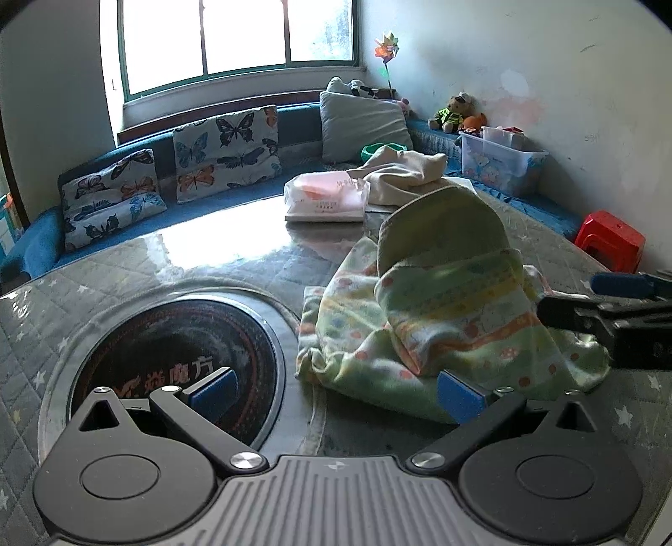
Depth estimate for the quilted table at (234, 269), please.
Depth: 38.1 centimetres.
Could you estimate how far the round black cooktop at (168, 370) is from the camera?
Depth: 26.1 centimetres.
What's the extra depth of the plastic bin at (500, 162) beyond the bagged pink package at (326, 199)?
Roughly 87.8 centimetres.
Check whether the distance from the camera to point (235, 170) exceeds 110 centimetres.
yes
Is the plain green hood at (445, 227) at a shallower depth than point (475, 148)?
yes
